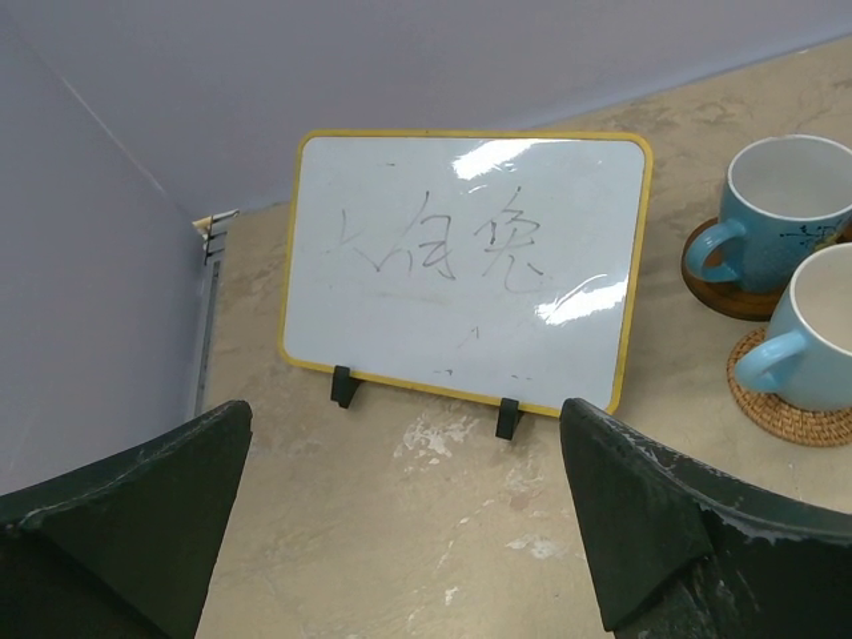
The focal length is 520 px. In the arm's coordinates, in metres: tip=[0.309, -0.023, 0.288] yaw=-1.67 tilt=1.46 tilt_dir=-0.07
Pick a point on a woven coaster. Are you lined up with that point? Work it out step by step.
Woven coaster: pixel (788, 422)
Spot straight below the gripper: (516, 577)
Offset right in the image ≈ 0.206 m
Offset up in the image ≈ 0.089 m
Image right, in the arm's axes = (cos(yaw), sin(yaw)) = (cos(-1.67), sin(-1.67)) = (-0.099, -0.995)
Image up, in the arm's axes = (-sin(yaw), cos(yaw)) = (0.995, -0.099)
Move = offset right · image right + offset up · image up = 0.206 · (-0.099, -0.995) + 0.089 · (0.995, -0.099) = (0.068, -0.214) m
Goal = tip + move = (0.309, -0.023) + (0.068, -0.214) = (0.377, -0.237) m
Length of the move = √(0.068² + (-0.214)²) = 0.225 m
Lined up (within 0.02 m)? 0.225 ≥ 0.02, so no
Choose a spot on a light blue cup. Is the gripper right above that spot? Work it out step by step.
Light blue cup: pixel (759, 229)
Spot straight below the gripper: (516, 577)
Offset right in the image ≈ 0.199 m
Offset up in the image ≈ 0.189 m
Image right, in the arm's axes = (cos(yaw), sin(yaw)) = (cos(-1.67), sin(-1.67)) = (-0.099, -0.995)
Image up, in the arm's axes = (-sin(yaw), cos(yaw)) = (0.995, -0.099)
Move = offset right · image right + offset up · image up = 0.199 · (-0.099, -0.995) + 0.189 · (0.995, -0.099) = (0.168, -0.217) m
Goal = tip + move = (0.309, -0.023) + (0.168, -0.217) = (0.477, -0.240) m
Length of the move = √(0.168² + (-0.217)²) = 0.274 m
Lined up (within 0.02 m)? 0.274 ≥ 0.02, so no
